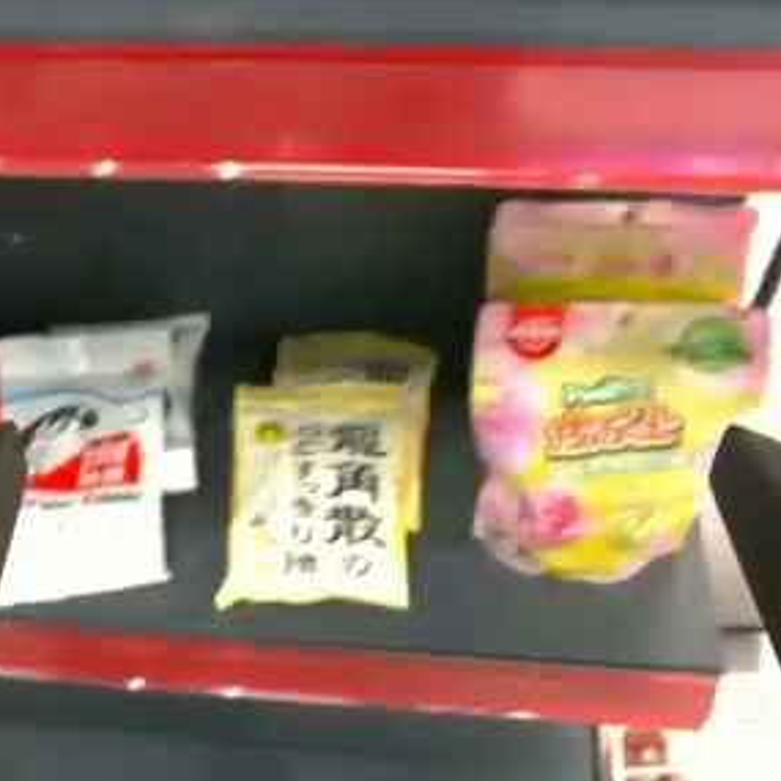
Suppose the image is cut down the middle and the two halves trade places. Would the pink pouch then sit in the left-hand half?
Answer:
Yes
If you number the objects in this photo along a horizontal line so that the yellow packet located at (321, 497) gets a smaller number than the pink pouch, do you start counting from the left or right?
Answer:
Left
